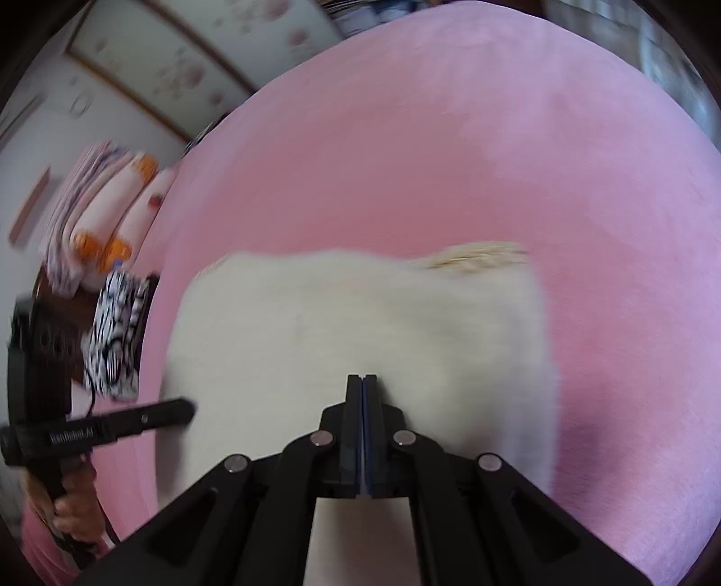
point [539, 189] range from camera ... 4.9 in
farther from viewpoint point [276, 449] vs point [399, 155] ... point [399, 155]
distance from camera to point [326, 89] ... 15.0 in
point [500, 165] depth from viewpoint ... 5.7 in
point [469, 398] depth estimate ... 4.3 in
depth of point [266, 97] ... 25.2 in
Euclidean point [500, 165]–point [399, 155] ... 3.4 in
